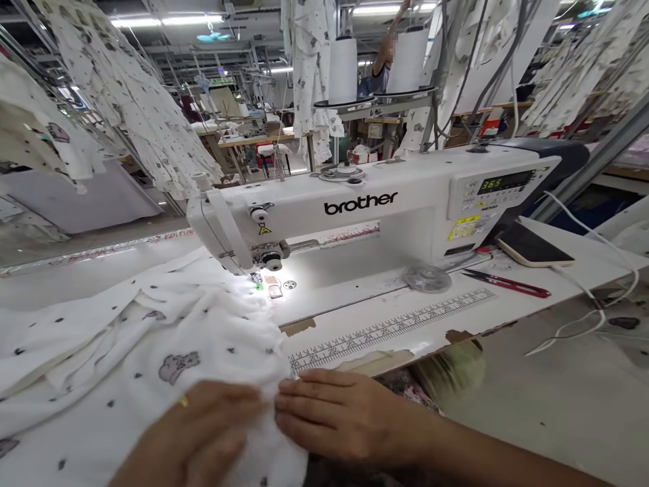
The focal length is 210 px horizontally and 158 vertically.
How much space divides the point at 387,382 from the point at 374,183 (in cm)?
43.1

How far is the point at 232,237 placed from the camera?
0.175 metres

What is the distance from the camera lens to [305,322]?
0.993 ft

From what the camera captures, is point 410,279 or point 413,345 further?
point 410,279

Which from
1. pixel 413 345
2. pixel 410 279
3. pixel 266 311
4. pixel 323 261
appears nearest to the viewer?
pixel 413 345

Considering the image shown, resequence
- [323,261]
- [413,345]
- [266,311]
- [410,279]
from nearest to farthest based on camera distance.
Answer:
[413,345] < [266,311] < [410,279] < [323,261]

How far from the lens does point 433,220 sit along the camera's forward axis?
0.319 metres

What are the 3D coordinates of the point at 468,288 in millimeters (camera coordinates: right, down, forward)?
(220, 92, 350)

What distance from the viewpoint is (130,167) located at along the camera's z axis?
6.642ft

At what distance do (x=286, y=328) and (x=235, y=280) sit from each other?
13.4 cm

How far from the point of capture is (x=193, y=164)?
1526 millimetres

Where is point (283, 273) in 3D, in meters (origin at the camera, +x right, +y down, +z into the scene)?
(-0.078, 0.074, 0.388)

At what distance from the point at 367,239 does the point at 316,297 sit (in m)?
0.209

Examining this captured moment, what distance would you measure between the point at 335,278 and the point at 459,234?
0.222 metres

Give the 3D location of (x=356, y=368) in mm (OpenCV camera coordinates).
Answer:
(36, 193, 253)

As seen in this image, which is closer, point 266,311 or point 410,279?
point 266,311

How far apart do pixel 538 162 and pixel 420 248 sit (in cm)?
20.1

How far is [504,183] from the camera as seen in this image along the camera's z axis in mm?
300

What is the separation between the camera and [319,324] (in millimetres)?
300

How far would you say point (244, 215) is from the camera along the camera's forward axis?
20.8 cm

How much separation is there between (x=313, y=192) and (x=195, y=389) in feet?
0.877

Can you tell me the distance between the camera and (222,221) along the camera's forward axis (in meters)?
0.166

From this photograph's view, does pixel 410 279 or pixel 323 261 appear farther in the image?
pixel 323 261
